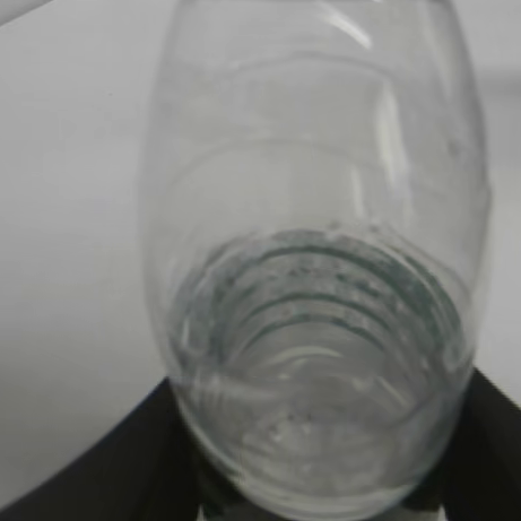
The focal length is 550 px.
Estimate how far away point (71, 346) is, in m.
0.205
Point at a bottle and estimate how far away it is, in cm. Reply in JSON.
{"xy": [314, 187], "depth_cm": 29.4}
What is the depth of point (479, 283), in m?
0.230
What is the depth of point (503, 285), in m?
0.225
